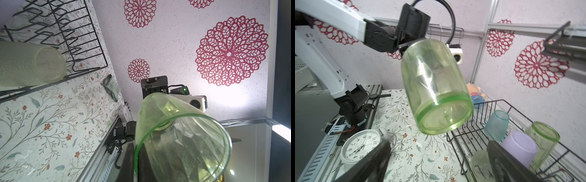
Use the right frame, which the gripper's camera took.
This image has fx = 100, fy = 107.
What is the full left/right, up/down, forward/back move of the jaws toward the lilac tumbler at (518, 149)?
The move is 19.6 centimeters right, 14.9 centimeters down and 9.5 centimeters forward.
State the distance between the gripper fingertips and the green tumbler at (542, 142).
About 34.7 centimeters straight-line.
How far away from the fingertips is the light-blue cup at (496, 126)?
About 37.4 centimeters straight-line.
